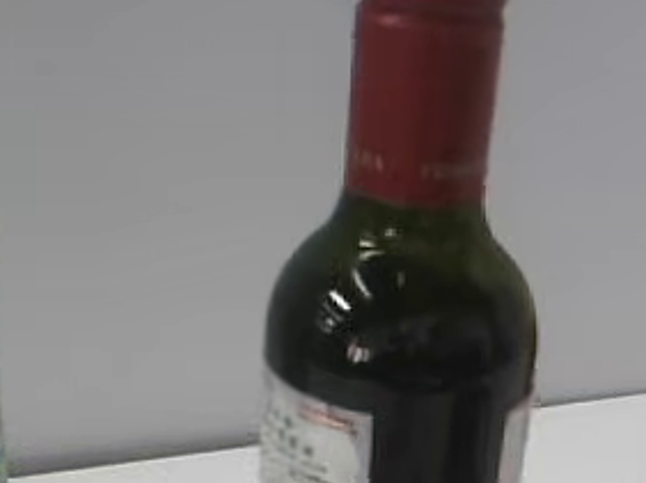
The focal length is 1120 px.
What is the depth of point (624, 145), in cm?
46.9
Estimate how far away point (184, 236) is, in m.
0.419
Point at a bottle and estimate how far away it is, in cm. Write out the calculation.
Location: (402, 317)
Opposite edges: (266, 379), (529, 391)
Apparent size = √((529 − 266)² + (391 − 379)²) = 263 px
Real size ≈ 5.6 cm
Depth = focal length × real size ÷ apparent size = 1120 × 5.6 ÷ 263 = 23.8 cm
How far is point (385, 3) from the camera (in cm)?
20.4
